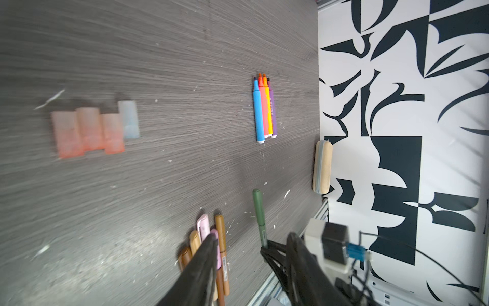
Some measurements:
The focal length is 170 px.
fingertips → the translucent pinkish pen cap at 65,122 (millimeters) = 174
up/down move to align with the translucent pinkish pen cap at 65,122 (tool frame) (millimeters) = up 40
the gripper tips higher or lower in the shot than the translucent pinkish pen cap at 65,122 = lower
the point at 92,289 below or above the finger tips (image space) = below
